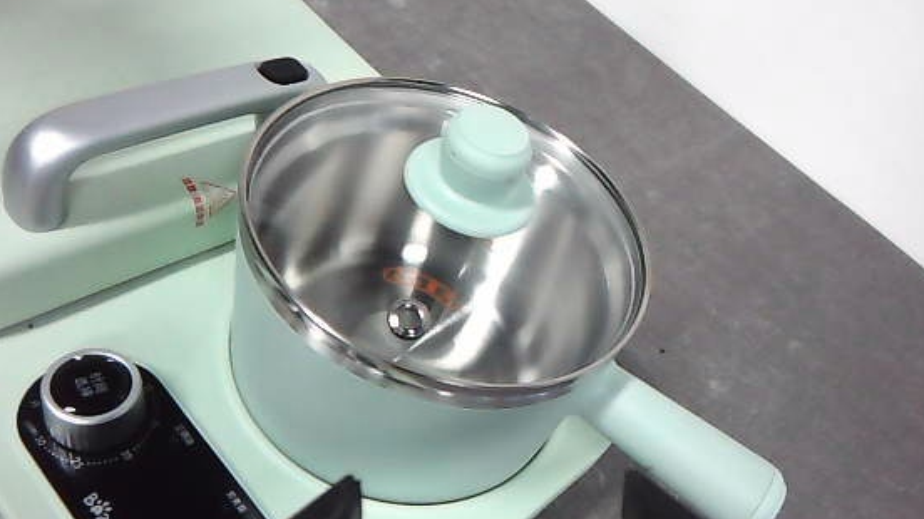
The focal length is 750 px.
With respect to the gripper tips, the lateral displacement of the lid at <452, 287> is 1.6 centimeters to the left.
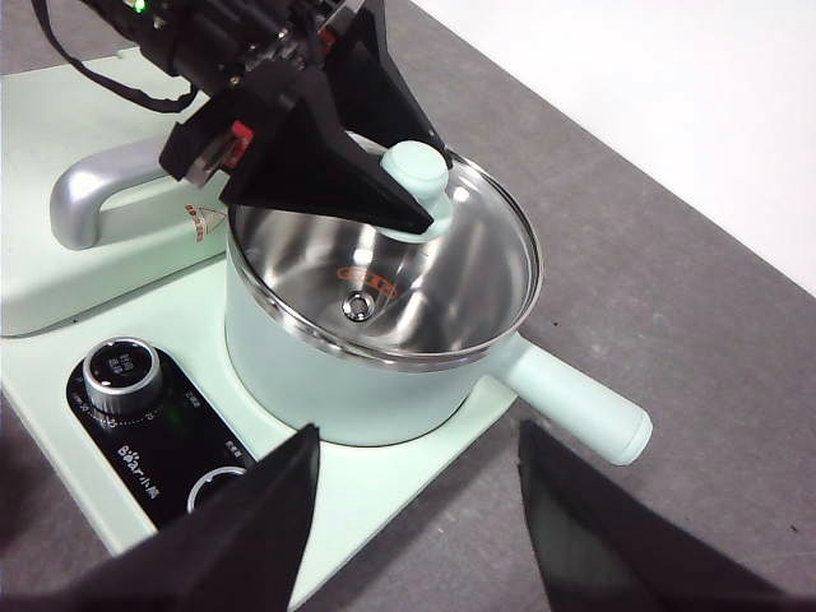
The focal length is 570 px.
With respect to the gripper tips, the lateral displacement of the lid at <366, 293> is 3.0 centimeters to the left.
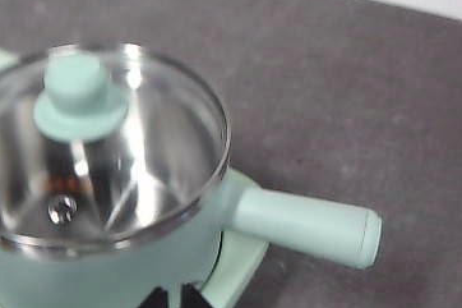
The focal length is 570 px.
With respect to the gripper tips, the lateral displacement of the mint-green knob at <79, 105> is 4.6 centimeters to the left.
